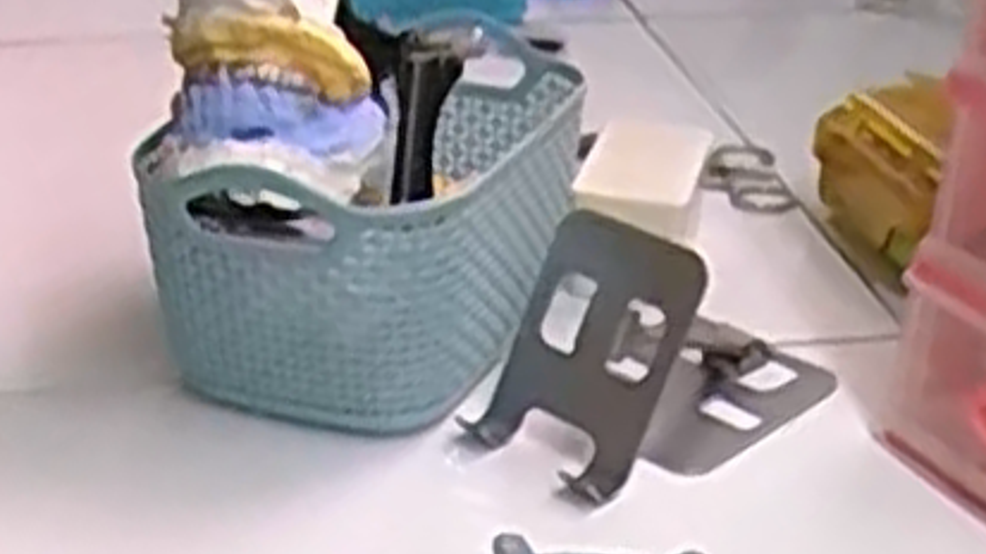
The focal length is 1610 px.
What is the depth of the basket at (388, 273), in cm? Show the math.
Opposite edges: (133, 172), (575, 172)
True span ≈ 15.6 cm
Apparent span = 575 − 133 = 442 px
Distance from the camera = focal length × true span ÷ apparent span = 1610 × 15.6 ÷ 442 = 56.8 cm
